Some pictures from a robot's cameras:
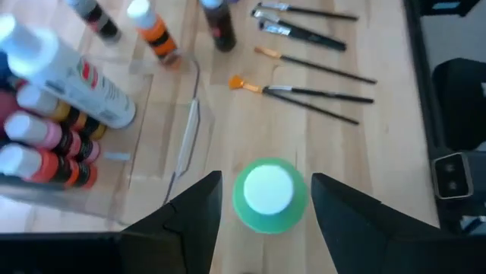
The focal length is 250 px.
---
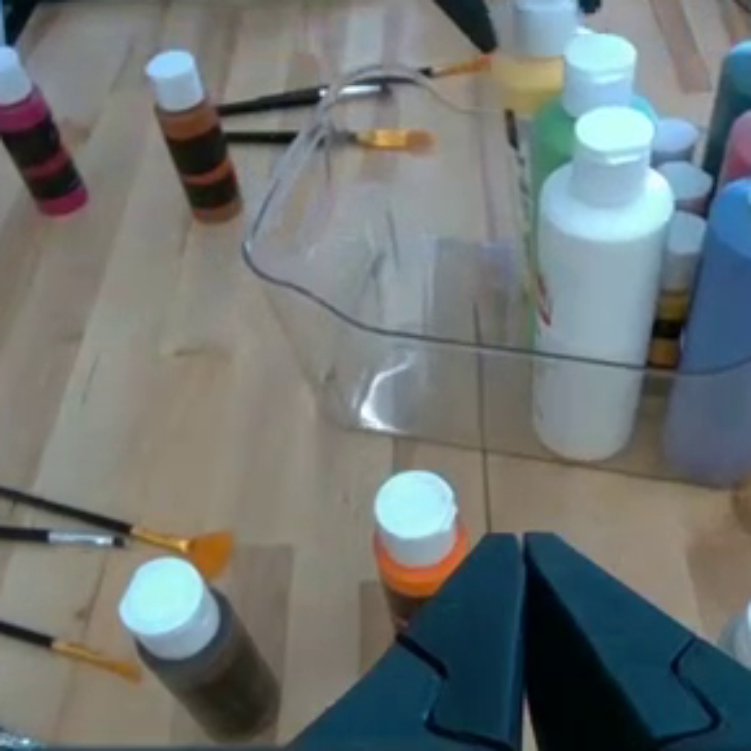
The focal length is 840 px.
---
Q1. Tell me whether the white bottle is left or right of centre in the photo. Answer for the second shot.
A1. right

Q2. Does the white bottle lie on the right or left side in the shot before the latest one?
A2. left

